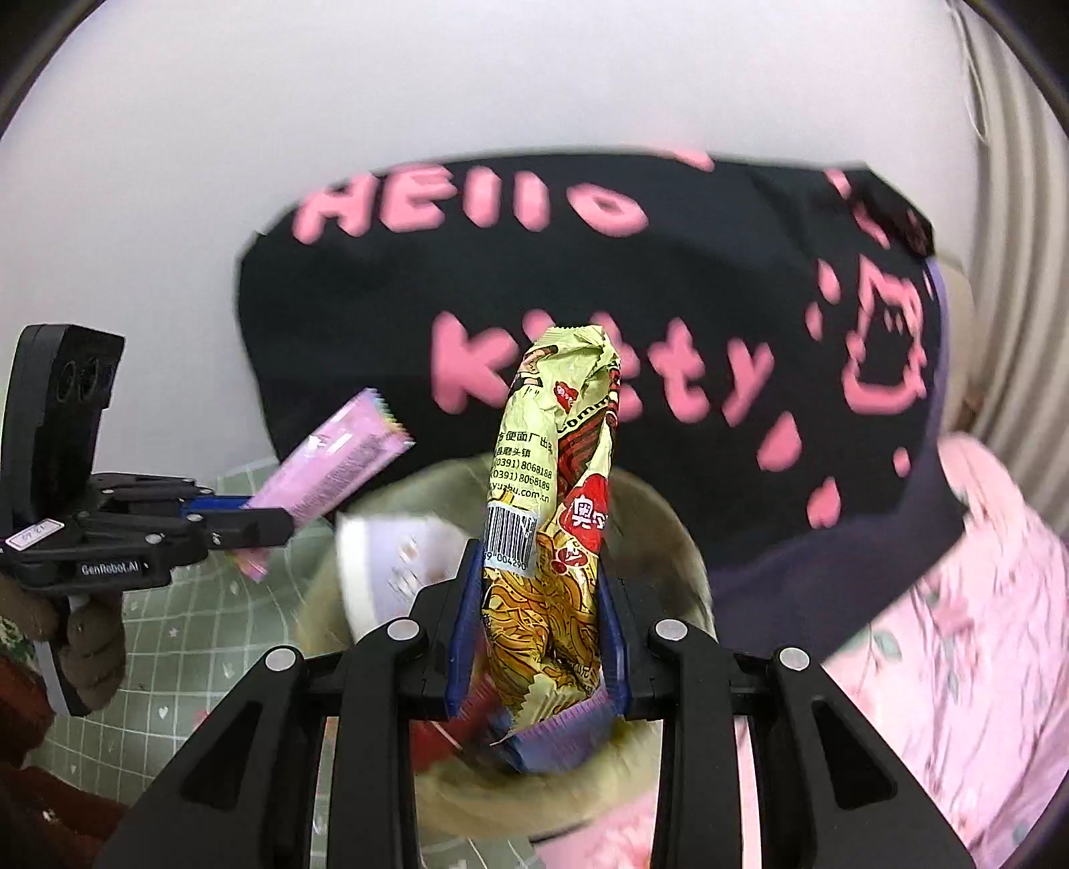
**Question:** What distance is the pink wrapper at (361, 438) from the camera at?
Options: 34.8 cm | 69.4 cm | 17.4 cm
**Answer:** 17.4 cm

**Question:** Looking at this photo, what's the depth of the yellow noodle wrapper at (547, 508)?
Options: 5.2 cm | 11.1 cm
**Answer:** 11.1 cm

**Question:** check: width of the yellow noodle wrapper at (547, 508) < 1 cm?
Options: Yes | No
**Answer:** No

